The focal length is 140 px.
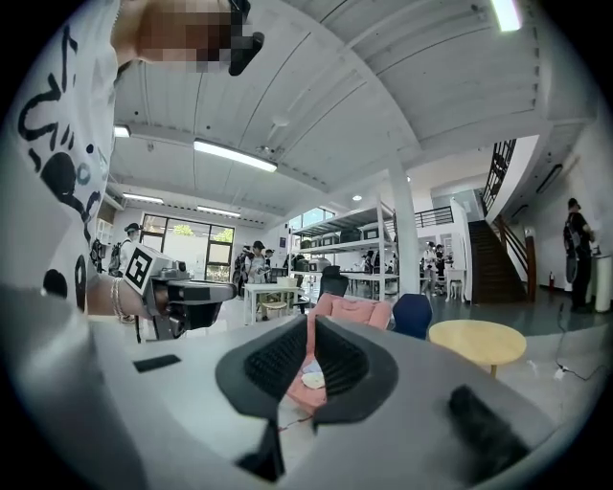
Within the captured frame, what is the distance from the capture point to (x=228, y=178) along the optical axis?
2776 mm

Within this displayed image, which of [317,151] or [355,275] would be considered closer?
[355,275]

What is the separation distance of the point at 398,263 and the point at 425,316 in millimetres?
753

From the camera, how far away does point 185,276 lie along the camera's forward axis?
0.770ft

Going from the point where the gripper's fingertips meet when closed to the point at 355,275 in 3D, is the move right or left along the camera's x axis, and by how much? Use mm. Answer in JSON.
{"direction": "right", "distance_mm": 582}

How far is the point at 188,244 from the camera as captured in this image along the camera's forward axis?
427.0 cm

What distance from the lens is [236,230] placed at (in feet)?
17.016

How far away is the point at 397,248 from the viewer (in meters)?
1.807

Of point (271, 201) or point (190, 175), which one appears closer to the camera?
point (190, 175)

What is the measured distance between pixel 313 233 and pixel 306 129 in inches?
79.39

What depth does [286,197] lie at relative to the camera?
148.60 inches

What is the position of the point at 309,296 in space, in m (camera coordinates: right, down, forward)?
(0.001, 0.849, 2.383)

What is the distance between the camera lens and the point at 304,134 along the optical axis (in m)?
1.743

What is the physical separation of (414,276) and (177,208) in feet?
21.704

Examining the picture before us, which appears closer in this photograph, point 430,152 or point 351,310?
point 351,310

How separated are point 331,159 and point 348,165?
1.106 ft

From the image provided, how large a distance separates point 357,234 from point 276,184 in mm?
2222

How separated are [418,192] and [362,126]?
267.19 inches

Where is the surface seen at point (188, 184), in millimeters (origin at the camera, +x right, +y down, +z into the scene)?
(-2965, -1513, 2771)

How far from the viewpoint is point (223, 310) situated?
11.035ft

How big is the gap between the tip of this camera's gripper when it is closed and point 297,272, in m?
2.688

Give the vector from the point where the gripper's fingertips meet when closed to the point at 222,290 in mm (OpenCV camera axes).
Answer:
(-135, 20, 105)

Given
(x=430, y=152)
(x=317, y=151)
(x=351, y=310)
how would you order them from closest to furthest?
(x=351, y=310) → (x=430, y=152) → (x=317, y=151)

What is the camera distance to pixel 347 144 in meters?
1.903

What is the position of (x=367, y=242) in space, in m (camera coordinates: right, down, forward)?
(0.686, -0.042, 1.664)

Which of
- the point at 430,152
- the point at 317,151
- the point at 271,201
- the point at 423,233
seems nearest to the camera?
the point at 430,152

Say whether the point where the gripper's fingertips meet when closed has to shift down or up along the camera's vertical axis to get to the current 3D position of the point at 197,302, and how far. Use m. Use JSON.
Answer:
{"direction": "down", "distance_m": 0.037}
